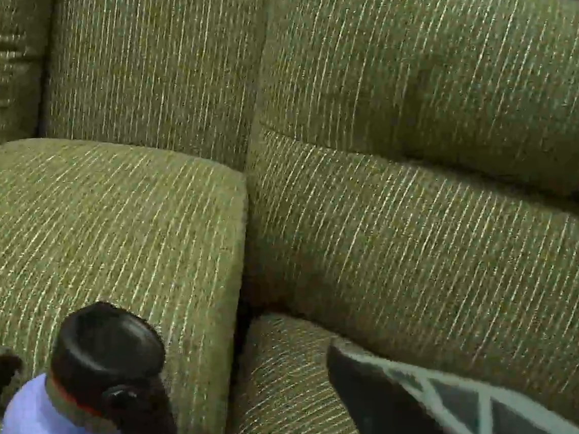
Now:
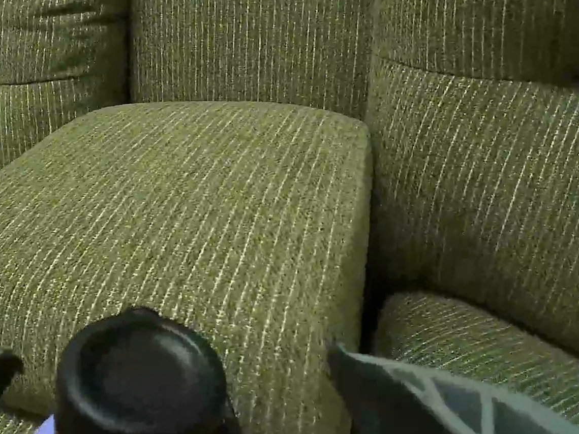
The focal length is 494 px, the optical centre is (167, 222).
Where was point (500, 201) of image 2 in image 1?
[343, 244]
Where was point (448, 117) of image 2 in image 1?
[308, 176]
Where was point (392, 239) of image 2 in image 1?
[260, 269]
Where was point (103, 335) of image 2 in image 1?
[85, 316]
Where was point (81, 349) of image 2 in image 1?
[75, 323]
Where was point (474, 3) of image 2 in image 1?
[334, 92]
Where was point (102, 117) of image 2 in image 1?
[25, 149]
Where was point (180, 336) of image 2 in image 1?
[133, 321]
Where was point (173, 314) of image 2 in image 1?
hidden
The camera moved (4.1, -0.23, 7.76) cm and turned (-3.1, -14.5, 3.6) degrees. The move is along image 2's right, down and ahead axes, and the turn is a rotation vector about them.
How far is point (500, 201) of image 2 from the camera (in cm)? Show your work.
In image 1: (343, 244)
Lens distortion: too large to triangulate
Depth ~ 38.0 cm
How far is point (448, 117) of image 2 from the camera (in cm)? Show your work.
In image 1: (308, 176)
Lens distortion: too large to triangulate
Depth ~ 39.9 cm
